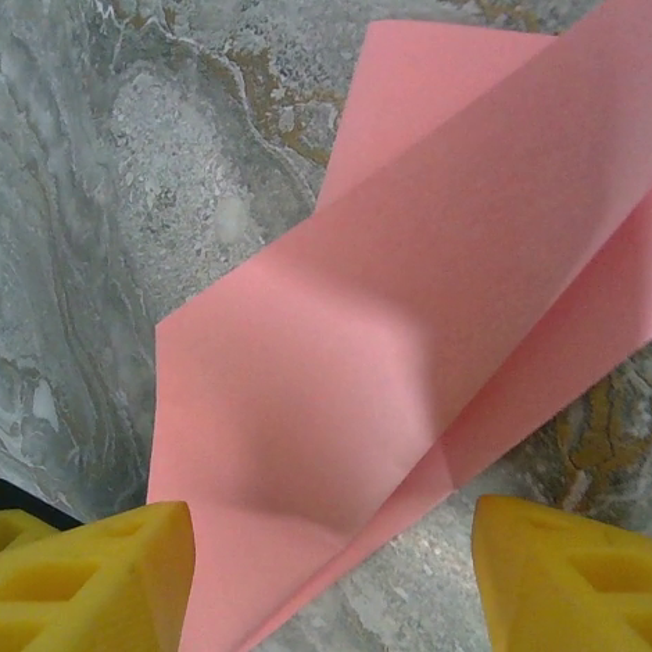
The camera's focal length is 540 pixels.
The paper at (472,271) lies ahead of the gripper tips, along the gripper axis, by 1.9 cm.
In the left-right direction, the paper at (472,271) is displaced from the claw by 2.4 cm right.
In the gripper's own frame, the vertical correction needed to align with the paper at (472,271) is 4.0 cm up.
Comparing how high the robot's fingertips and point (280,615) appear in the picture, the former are higher.
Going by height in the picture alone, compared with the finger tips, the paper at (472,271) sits higher.
